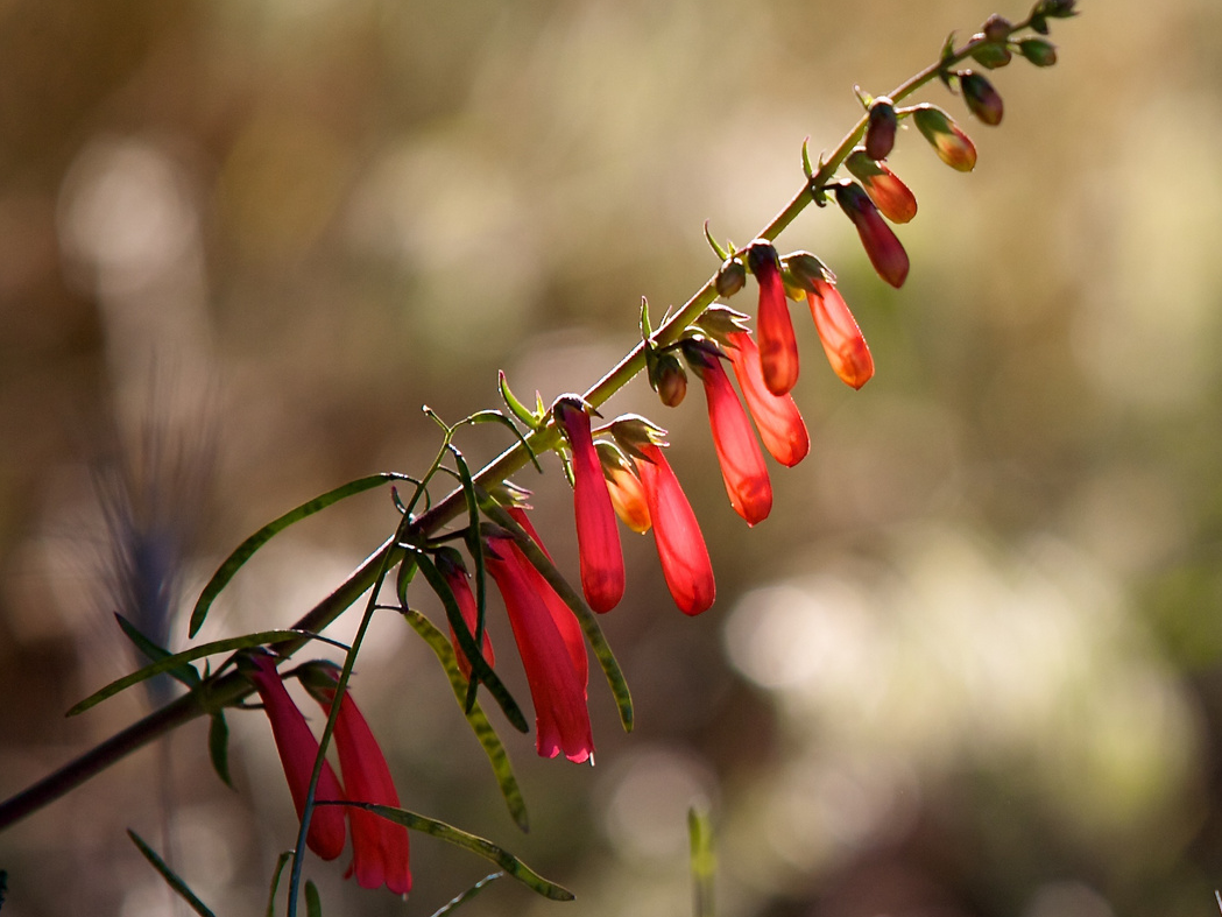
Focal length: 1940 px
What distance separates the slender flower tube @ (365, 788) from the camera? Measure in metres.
Roughly 0.218 m.
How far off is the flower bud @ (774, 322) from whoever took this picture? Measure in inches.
Roughly 8.4 in.
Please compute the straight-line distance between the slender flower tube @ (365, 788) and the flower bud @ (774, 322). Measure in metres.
Roughly 0.070 m.
